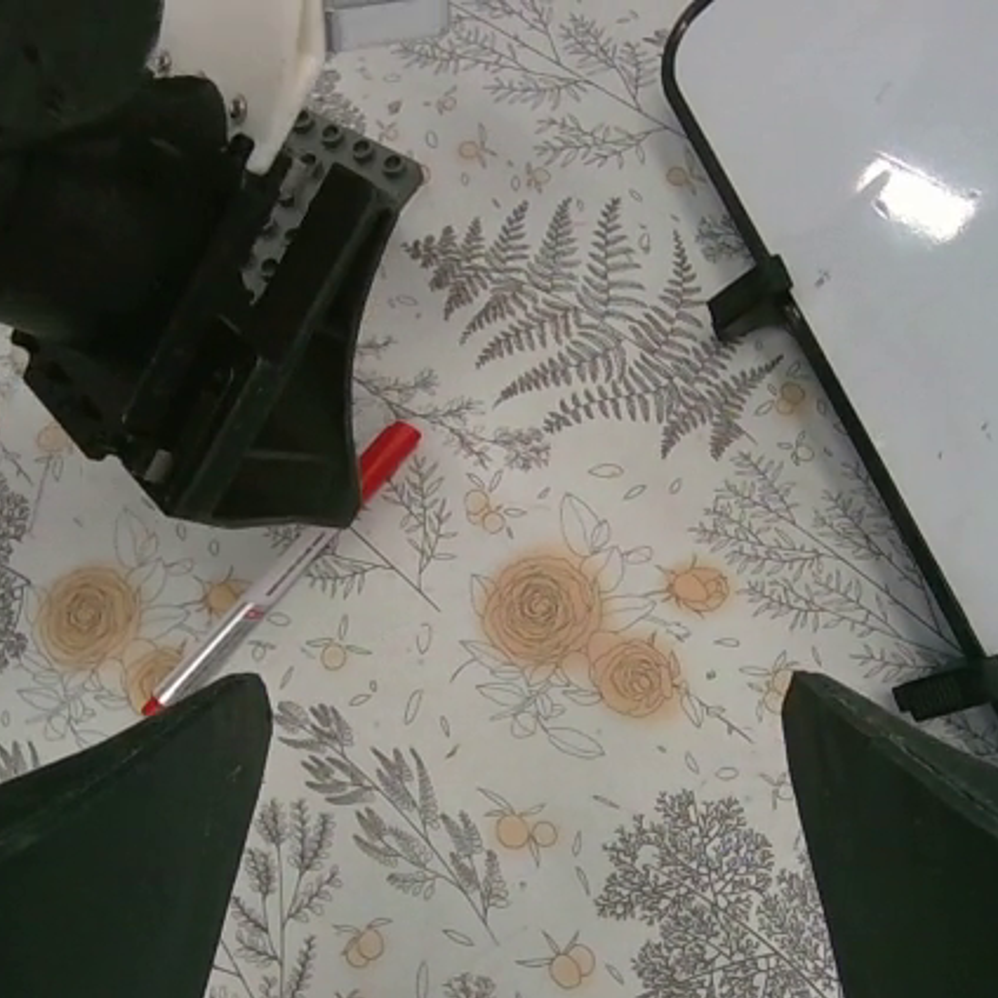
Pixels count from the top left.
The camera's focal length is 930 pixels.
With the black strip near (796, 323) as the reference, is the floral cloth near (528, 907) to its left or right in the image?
Left
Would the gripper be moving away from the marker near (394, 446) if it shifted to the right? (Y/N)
Y
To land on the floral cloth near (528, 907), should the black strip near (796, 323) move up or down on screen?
Down
